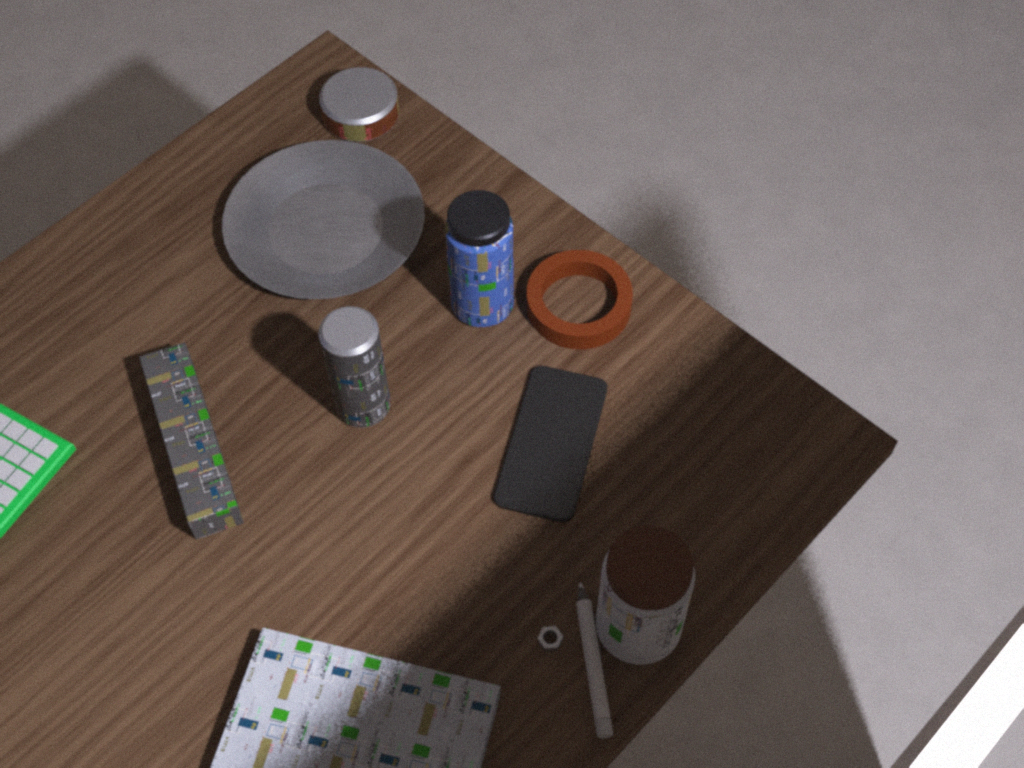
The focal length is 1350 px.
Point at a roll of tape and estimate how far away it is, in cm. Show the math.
Pixel: (579, 267)
Endpoints: (527, 300), (631, 300)
Span in pixels = 631 - 527 = 104 px
Physical span ≈ 10.3 cm
Depth = focal length * physical span / span in pixels = 1350 * 10.3 / 104 = 133.7 cm
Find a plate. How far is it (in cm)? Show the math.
Pixel: (323, 219)
Endpoints: (223, 219), (423, 219)
Span in pixels = 423 - 223 = 200 px
Physical span ≈ 20.8 cm
Depth = focal length * physical span / span in pixels = 1350 * 20.8 / 200 = 140.4 cm
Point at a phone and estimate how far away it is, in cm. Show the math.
Pixel: (551, 444)
Endpoints: (513, 433), (590, 453)
Span in pixels = sqrt((590 - 513)^2 + (453 - 433)^2) = 80 px
Physical span ≈ 7.6 cm
Depth = focal length * physical span / span in pixels = 1350 * 7.6 / 80 = 128.2 cm
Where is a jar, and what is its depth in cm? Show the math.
Pixel: (480, 258)
Endpoints: (447, 259), (512, 257)
Span in pixels = sqrt((512 - 447)^2 + (259 - 257)^2) = 65 px
Physical span ≈ 6.1 cm
Depth = focal length * physical span / span in pixels = 1350 * 6.1 / 65 = 126.7 cm
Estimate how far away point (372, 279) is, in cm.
135.9
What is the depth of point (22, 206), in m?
2.421
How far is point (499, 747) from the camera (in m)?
1.130
